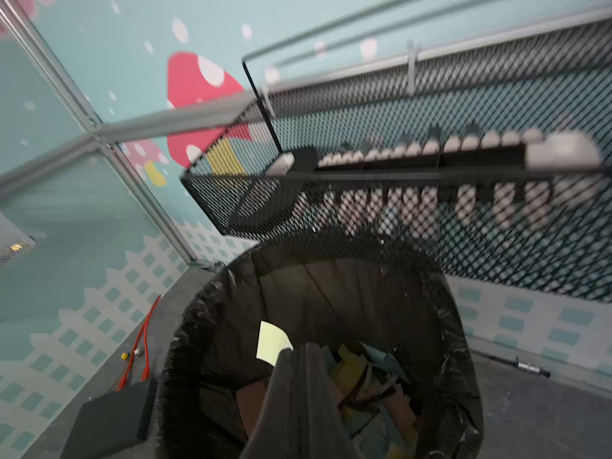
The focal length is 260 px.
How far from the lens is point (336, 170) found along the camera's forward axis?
262 millimetres

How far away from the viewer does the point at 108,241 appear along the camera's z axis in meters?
0.66

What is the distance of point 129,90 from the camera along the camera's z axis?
0.48m

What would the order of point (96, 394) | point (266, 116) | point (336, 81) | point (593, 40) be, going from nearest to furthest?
point (593, 40) → point (336, 81) → point (266, 116) → point (96, 394)

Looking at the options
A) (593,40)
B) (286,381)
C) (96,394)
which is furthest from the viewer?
(96,394)

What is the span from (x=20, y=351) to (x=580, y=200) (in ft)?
2.94

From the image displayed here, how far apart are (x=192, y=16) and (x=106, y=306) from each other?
2.242 feet

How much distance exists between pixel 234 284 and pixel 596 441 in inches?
19.37

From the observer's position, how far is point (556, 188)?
144mm

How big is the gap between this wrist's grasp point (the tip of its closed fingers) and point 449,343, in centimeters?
14.1

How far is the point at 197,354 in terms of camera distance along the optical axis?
277 millimetres

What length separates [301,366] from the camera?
3.25 inches

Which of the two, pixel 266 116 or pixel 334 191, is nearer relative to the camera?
pixel 334 191

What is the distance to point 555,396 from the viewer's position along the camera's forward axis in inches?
15.04

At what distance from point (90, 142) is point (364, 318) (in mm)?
699

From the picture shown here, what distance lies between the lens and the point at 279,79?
0.33m

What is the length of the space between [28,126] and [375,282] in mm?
736

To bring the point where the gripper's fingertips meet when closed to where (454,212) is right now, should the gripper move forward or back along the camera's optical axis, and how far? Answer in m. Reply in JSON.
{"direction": "forward", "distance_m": 0.074}

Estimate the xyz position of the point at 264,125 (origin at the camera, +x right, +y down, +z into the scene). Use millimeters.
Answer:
(-56, -130, 340)

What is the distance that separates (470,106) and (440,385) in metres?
0.21

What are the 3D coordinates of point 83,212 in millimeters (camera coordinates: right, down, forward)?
(-540, -39, 605)

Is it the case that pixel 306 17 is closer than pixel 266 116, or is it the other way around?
pixel 306 17

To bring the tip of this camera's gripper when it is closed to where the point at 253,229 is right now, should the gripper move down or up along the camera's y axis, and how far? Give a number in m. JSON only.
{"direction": "up", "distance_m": 0.049}

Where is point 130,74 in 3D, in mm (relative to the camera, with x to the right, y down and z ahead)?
(-322, -264, 454)

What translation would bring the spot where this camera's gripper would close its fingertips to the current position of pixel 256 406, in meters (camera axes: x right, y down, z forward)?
(-0.064, 0.172, 0.251)

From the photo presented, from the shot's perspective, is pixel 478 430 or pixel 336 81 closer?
pixel 478 430

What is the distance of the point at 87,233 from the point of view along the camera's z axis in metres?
0.62
